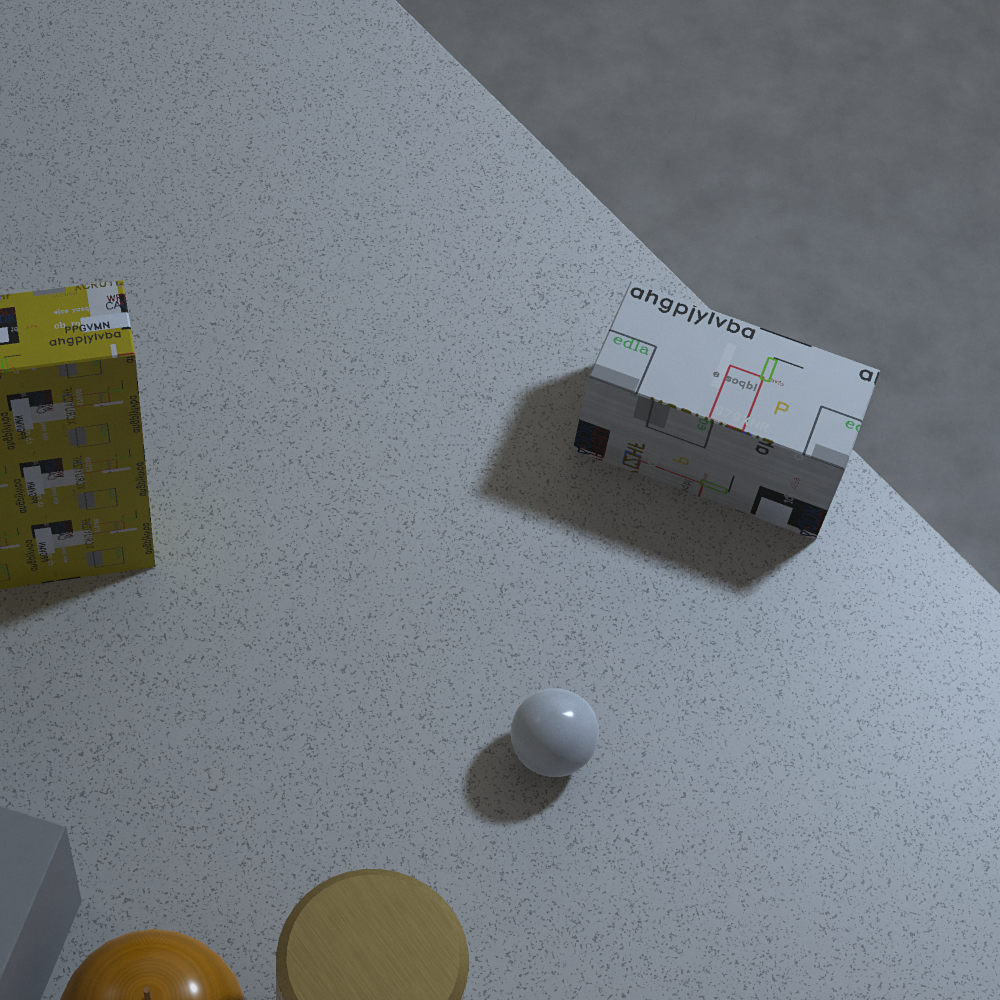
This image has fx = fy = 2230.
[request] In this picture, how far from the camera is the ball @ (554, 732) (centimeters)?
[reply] 98.5cm.
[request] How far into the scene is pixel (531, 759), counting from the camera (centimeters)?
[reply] 99.2cm.
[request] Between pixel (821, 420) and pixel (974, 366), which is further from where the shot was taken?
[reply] Pixel (974, 366).
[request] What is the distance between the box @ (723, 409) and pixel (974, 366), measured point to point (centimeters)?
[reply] 130.8cm.
